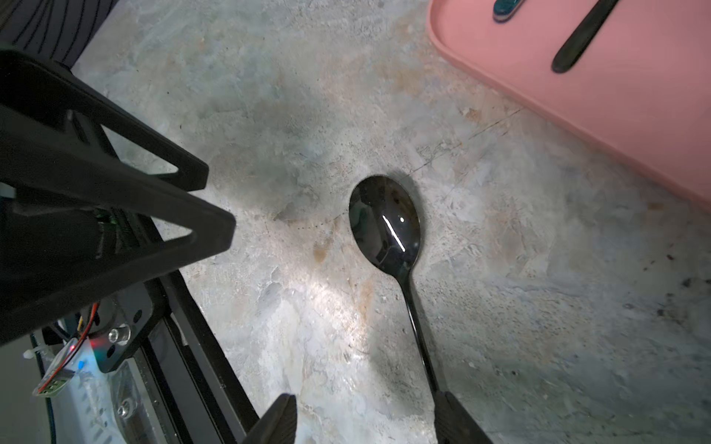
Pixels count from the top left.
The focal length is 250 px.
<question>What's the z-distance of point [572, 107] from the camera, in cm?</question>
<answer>roughly 11.4 cm</answer>
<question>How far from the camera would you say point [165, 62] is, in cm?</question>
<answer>roughly 20.8 cm</answer>
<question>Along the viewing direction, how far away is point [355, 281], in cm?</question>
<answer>roughly 14.4 cm</answer>
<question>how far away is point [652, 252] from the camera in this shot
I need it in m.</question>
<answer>roughly 0.104 m</answer>
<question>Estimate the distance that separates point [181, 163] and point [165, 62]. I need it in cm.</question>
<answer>roughly 16.0 cm</answer>
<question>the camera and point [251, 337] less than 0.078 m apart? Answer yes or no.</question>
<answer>no</answer>
